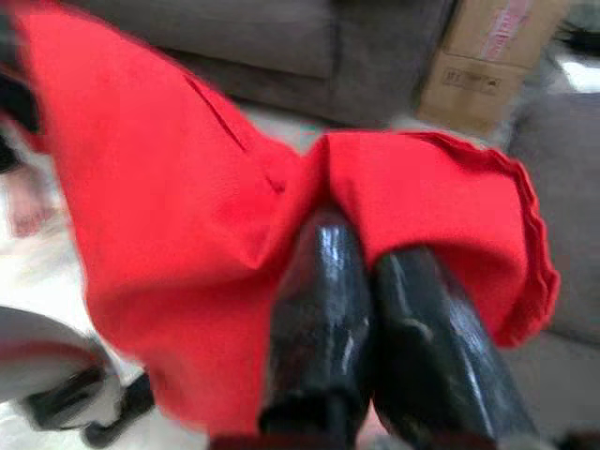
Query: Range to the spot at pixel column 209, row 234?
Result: Roughly 9.9 centimeters from the viewpoint.
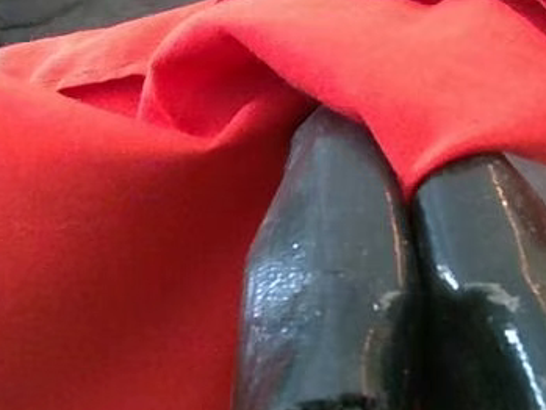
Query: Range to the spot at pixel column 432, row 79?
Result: Roughly 6.9 centimeters from the viewpoint.
